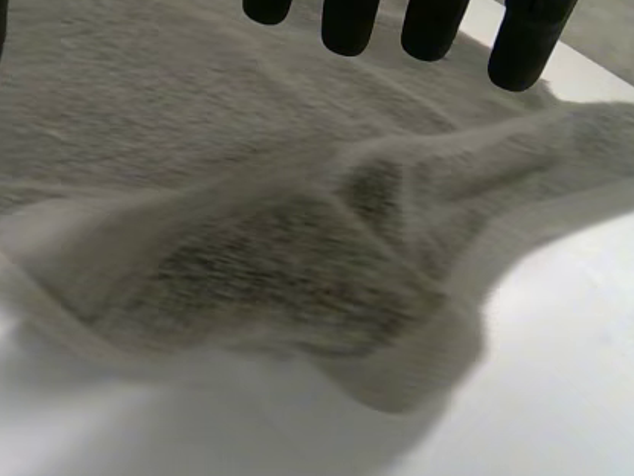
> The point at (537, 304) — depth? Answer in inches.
Maybe 9.7 in.
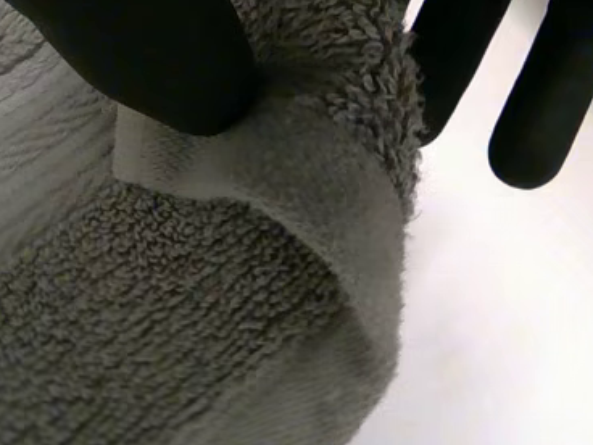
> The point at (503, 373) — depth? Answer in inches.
Maybe 11.1 in.
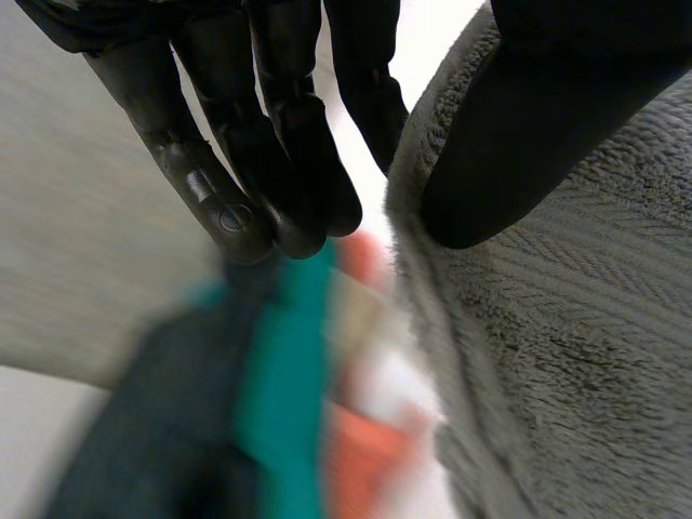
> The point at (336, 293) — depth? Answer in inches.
Maybe 12.8 in.
